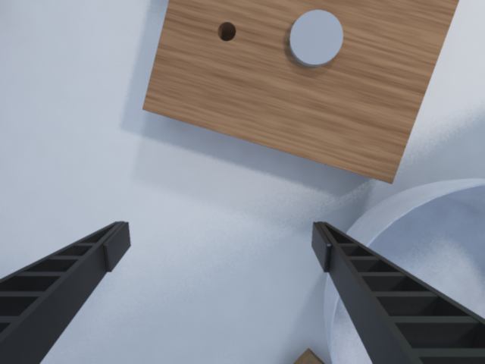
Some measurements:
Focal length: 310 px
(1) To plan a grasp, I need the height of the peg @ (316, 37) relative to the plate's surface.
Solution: 0.3 inches.
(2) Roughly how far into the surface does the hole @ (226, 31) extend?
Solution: 1.0 inches.
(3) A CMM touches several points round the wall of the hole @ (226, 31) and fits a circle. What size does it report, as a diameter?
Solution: 0.6 inches.
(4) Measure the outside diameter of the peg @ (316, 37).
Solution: 1.6 inches.
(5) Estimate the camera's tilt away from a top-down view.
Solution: 8°.
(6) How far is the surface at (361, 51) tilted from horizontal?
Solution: 0°.
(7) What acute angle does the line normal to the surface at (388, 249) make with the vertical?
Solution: 0°.
